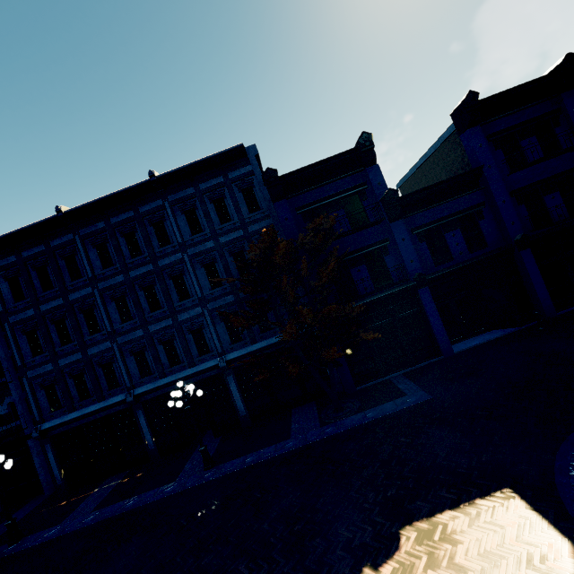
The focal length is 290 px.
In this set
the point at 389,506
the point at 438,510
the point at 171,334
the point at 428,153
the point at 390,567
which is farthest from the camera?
the point at 428,153

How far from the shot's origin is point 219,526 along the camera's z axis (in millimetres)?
8320

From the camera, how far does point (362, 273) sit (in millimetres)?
14320

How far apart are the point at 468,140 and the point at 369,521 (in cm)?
1649

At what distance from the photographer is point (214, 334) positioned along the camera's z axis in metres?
14.7

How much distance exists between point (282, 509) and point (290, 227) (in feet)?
36.4

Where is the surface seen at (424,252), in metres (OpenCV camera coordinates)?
(6.85, -1.72, 14.28)

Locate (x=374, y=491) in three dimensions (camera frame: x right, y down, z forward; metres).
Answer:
(2.27, 5.30, 7.45)

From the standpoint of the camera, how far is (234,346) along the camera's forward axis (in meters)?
14.7

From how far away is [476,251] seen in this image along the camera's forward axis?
14.3m

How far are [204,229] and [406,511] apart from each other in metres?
13.7

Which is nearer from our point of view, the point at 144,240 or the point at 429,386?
the point at 429,386

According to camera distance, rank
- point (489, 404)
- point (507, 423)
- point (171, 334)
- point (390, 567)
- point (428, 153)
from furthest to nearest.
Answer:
point (428, 153), point (171, 334), point (489, 404), point (507, 423), point (390, 567)

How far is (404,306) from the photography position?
46.5 feet

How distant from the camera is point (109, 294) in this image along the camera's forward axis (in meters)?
14.9

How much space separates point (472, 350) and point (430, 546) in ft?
34.5

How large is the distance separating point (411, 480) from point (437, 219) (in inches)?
451

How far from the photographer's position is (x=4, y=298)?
15.1 m

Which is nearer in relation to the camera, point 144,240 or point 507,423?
point 507,423

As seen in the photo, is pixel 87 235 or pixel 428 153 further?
pixel 428 153

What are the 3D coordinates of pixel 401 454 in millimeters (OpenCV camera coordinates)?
(3368, 4927, 8453)

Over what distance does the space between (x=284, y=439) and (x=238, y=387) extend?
3.82 m

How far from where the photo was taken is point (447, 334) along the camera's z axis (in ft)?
45.3
